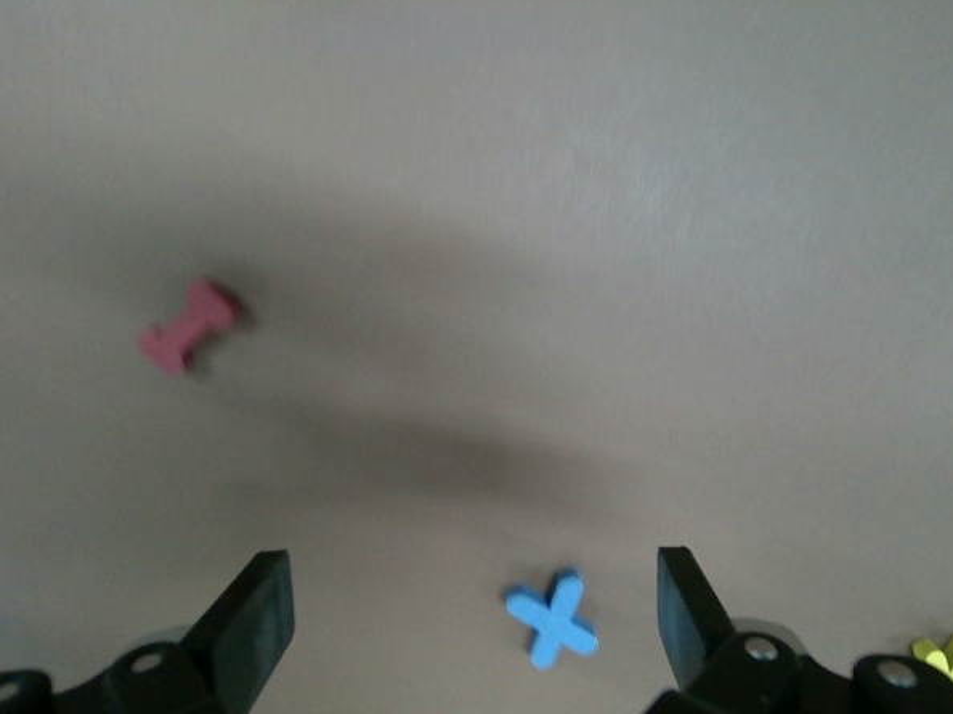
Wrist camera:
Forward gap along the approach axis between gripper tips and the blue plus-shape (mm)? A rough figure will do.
50
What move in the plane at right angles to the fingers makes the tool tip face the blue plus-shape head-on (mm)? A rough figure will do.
24 right, 49 down
